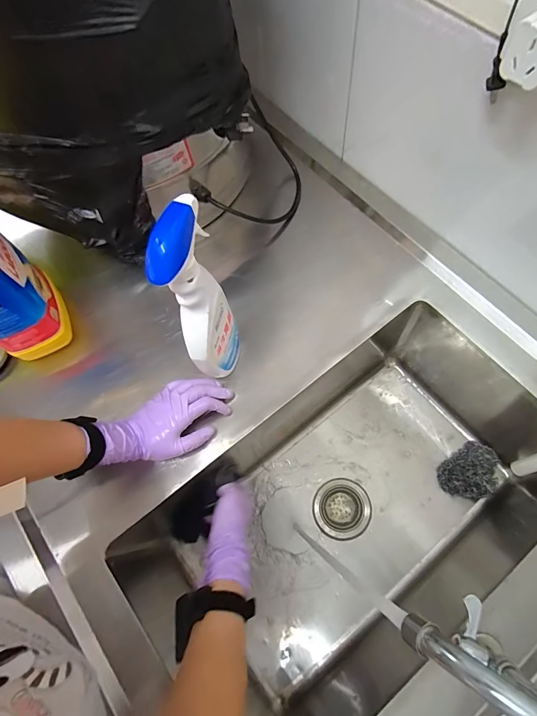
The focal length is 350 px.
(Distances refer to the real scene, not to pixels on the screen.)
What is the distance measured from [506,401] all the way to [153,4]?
31.78 inches

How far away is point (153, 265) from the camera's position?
349mm

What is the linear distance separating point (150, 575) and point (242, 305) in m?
0.512

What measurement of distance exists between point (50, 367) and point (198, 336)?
0.327 m

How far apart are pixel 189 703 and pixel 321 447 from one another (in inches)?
18.81

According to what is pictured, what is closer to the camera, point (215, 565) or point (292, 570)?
point (215, 565)

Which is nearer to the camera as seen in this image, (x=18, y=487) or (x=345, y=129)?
(x=18, y=487)

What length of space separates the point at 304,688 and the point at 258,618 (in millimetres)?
131

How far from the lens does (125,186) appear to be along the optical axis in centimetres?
55.7

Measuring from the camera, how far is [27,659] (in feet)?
0.794

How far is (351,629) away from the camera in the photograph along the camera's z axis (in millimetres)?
567

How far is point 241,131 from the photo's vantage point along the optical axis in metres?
0.588

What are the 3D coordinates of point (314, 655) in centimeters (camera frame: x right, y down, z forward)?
(8.2, 52.4, 56.7)

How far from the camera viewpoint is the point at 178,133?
1.759 feet

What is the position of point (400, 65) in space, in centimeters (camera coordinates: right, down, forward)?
(19.4, -41.5, 52.6)

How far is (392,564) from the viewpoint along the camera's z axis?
607mm

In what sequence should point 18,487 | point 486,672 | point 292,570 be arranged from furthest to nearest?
1. point 292,570
2. point 18,487
3. point 486,672

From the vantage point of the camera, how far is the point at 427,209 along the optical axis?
0.586 metres

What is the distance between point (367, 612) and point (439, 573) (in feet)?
0.481

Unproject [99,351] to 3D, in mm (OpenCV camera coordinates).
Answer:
(-278, -7, 611)

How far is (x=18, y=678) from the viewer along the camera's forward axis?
0.237 meters

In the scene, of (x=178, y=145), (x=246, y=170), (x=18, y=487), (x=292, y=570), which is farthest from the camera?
(x=246, y=170)

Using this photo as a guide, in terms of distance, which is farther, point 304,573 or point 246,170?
point 246,170
